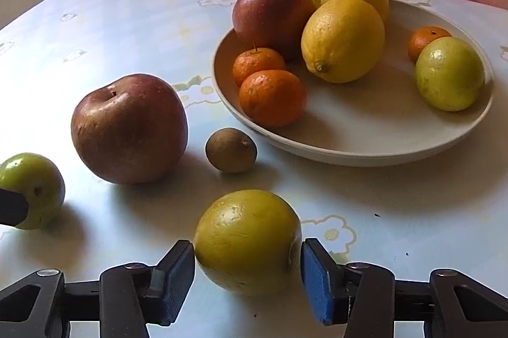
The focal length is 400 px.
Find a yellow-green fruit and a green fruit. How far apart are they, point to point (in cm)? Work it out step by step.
Yellow-green fruit: at (247, 241), depth ≈ 13.2 cm
Green fruit: at (29, 190), depth ≈ 19.4 cm
Difference in the image plane ≈ 11.9 cm
Depth difference = 19.4 - 13.2 = 6.2 cm
Straight-line distance = √(difference in the image plane² + depth difference²) = √(11.9² + 6.2²) = 13.4 cm
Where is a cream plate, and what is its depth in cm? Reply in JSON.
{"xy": [373, 155], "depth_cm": 19.2}
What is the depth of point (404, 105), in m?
0.248
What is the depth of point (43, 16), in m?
0.460
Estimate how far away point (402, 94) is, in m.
0.256
